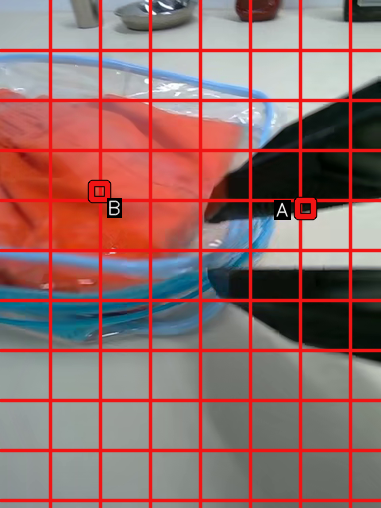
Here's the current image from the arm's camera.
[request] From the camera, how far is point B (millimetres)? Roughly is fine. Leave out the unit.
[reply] 143
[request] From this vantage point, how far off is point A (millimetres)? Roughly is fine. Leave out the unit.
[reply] 81
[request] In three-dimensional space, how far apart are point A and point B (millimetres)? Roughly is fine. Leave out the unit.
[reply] 96
